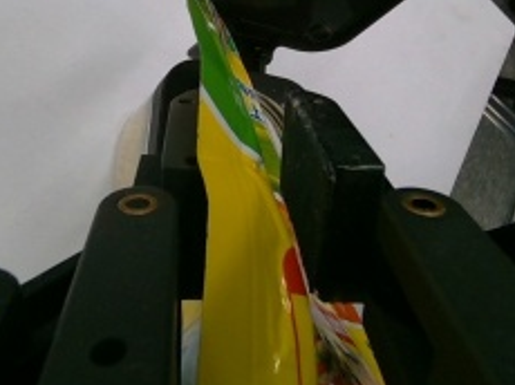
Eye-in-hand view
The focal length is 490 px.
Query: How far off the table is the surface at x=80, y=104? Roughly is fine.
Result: 0 centimetres
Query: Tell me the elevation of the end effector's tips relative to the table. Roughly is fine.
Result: 16 centimetres
